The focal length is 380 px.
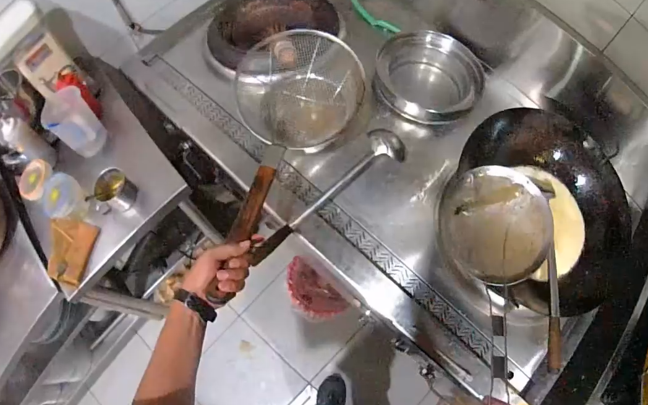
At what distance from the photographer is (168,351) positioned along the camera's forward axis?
17.82 inches

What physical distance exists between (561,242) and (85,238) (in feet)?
3.560

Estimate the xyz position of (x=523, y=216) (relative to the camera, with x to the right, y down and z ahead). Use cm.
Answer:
(29.1, 1.3, 50.3)

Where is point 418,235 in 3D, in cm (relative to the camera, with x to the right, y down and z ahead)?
(21.7, 7.5, 85.9)

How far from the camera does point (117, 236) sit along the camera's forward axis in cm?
75.1

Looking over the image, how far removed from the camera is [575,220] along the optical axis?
75.1 centimetres

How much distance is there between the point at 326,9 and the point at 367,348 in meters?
1.180

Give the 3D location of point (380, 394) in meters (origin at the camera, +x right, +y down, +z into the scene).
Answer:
(0.214, 0.741, 1.329)

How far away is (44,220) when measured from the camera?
708 millimetres

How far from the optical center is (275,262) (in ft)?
4.713

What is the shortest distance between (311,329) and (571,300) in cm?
90.3

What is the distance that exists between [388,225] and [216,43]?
2.389 feet

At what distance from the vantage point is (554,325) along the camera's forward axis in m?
0.574

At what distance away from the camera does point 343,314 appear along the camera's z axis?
1.273 meters

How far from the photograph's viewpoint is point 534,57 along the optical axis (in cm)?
102.3

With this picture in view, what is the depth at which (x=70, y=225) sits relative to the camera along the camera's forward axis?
0.749 meters

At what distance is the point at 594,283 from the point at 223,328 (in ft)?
4.315
